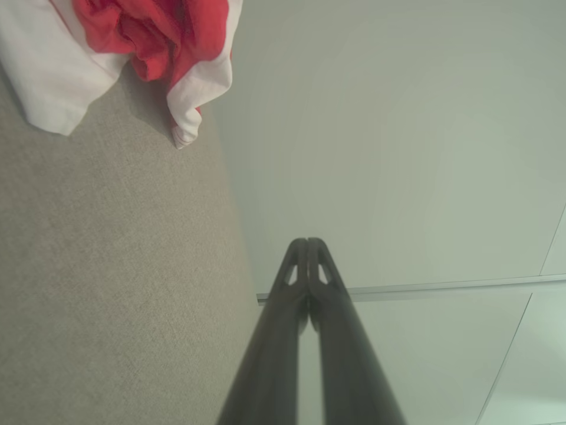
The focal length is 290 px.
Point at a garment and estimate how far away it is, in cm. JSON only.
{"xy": [66, 42], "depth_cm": 14.3}
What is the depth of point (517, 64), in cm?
60.0
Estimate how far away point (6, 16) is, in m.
0.117
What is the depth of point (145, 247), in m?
0.221
